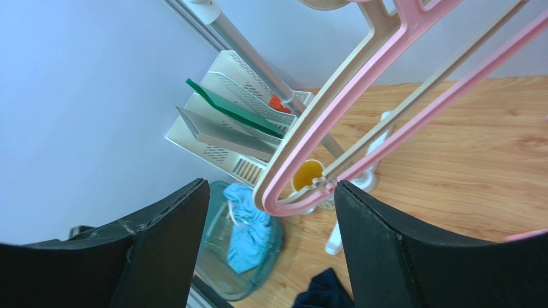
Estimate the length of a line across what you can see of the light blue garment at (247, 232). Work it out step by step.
Actual size ≈ 22.3 cm
Edge pixels: (245, 185), (250, 269)
Size in pixels = sqrt((250 - 245)^2 + (269 - 185)^2) = 84 px
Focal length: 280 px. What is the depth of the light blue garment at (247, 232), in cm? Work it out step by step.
Depth = focal length * actual size / size in pixels = 280 * 22.3 / 84 = 74.3 cm
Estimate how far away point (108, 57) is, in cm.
68.6
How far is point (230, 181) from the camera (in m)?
0.949
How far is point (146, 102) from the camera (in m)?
0.765
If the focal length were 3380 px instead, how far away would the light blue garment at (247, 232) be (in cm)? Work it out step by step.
Depth = focal length * actual size / size in pixels = 3380 * 22.3 / 84 = 897.3 cm
